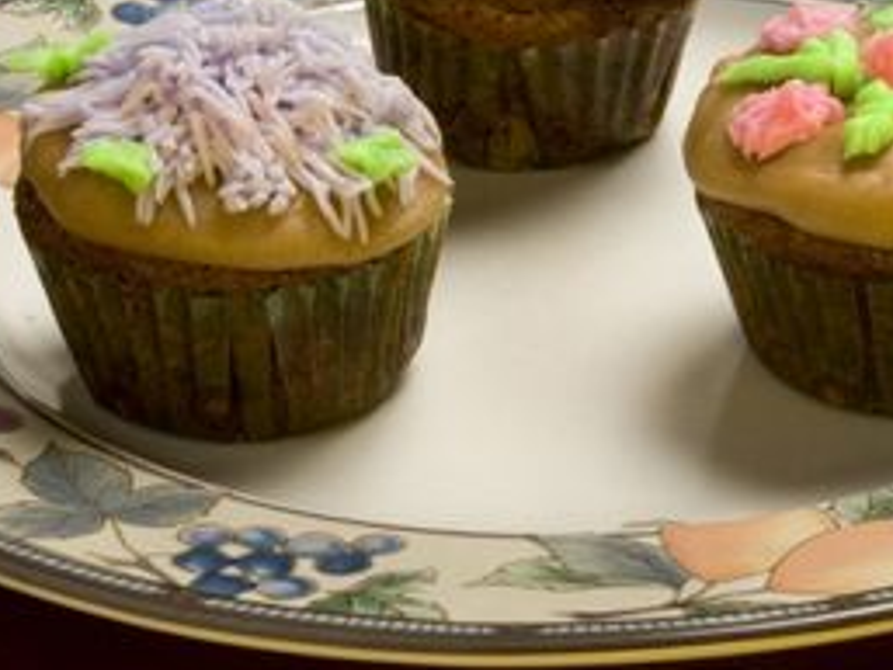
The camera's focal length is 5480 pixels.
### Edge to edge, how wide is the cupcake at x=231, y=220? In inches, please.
2.7in or so.

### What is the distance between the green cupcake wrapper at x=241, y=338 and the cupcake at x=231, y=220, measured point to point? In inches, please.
roughly 0.9in

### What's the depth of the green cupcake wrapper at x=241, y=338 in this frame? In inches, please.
It's roughly 34.6in from the lens.

